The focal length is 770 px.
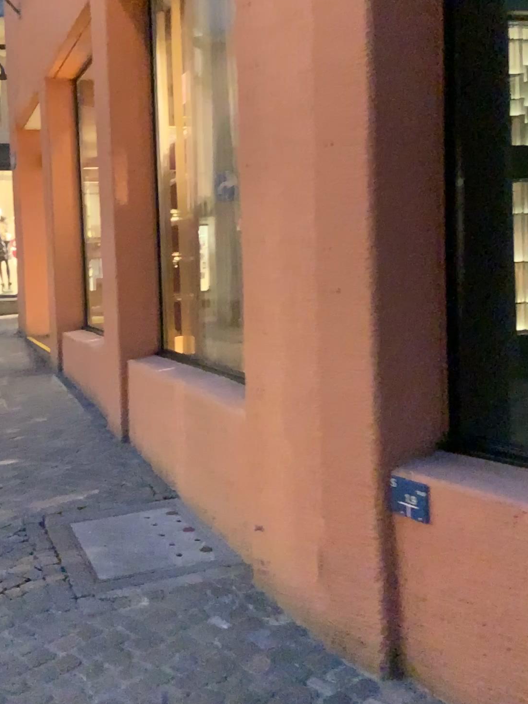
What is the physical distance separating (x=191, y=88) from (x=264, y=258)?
244 cm

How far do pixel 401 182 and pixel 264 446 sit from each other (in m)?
1.16

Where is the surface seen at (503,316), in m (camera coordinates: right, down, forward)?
(0.72, -0.11, 2.33)

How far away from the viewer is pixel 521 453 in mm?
2282

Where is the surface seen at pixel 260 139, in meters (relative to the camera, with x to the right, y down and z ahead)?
(-0.01, -0.78, 2.77)

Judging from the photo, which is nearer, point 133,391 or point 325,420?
point 325,420

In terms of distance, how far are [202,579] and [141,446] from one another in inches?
73.2

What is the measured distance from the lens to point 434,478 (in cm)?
224

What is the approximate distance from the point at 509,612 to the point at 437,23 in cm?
173

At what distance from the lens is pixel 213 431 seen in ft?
11.9

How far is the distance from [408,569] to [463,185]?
3.87 feet

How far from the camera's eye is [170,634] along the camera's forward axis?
2.74m

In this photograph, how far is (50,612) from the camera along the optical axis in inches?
116

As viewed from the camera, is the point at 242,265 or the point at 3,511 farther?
the point at 3,511

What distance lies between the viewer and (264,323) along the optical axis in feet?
9.37

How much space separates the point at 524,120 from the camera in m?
2.18

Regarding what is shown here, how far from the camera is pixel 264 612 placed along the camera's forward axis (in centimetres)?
288

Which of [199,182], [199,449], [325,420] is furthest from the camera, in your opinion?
[199,182]

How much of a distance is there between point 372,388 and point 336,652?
2.96ft

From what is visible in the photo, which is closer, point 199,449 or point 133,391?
point 199,449

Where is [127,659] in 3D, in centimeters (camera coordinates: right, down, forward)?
(-45, 101, 260)

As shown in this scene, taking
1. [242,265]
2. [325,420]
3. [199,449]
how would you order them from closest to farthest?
[325,420], [242,265], [199,449]

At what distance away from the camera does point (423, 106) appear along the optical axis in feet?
7.68
